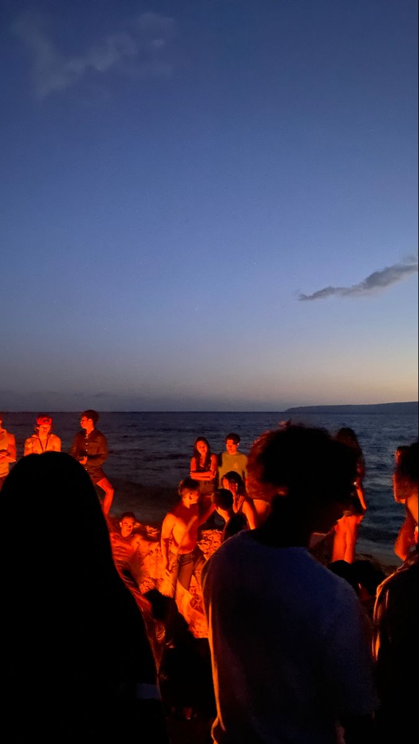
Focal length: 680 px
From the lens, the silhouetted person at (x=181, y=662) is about 4.85 meters away.
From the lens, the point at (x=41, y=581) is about 2.85 meters away.
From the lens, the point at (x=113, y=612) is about 2.86 meters away.
